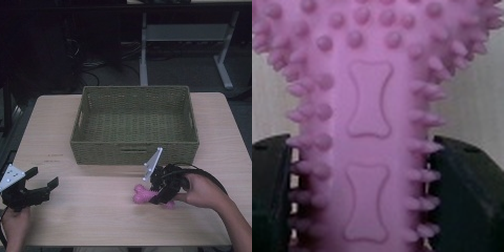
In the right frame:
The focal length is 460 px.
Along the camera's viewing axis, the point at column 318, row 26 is 8.2 cm out.
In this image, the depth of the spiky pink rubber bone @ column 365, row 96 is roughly 8.0 cm.
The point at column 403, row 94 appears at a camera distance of 8.1 cm.
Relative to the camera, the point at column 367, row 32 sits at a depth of 8.2 cm.
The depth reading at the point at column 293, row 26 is 8.1 cm.
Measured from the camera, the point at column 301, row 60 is 8.2 cm away.
